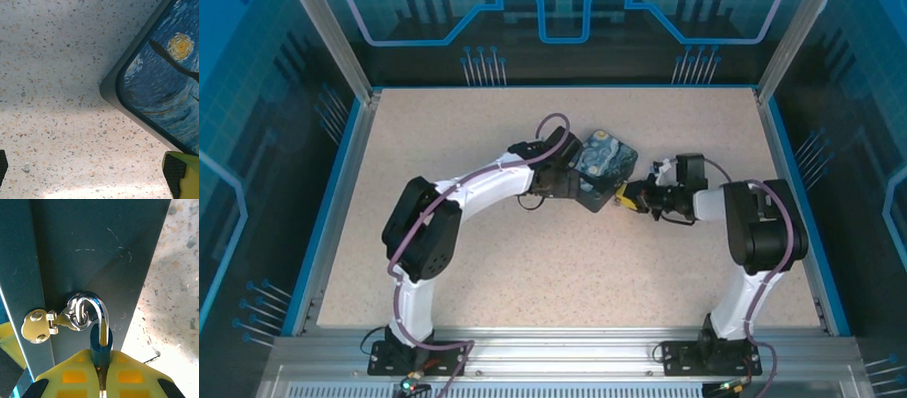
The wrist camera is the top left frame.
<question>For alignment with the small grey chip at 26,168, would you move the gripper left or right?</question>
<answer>left</answer>
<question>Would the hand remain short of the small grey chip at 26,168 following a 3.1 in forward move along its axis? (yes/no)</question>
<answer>no</answer>
